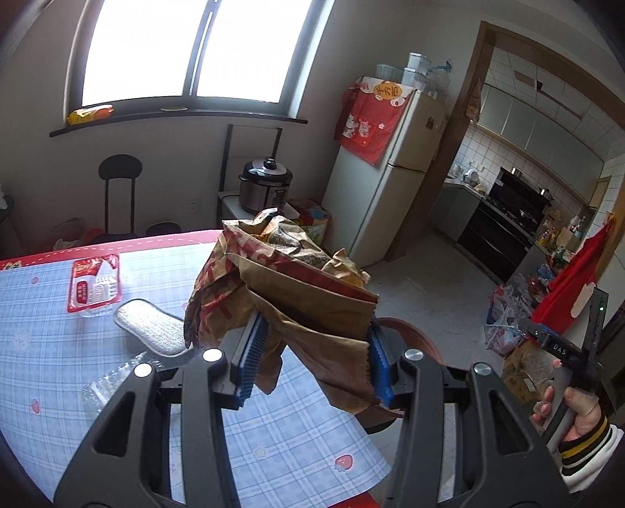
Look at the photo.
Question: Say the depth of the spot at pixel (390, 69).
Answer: 115.8cm

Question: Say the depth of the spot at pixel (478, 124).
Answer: 234.9cm

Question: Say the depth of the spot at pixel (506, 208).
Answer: 238.2cm

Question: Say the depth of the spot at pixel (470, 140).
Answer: 273.2cm

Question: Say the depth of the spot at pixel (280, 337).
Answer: 10.4cm

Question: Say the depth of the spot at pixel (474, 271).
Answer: 250.2cm

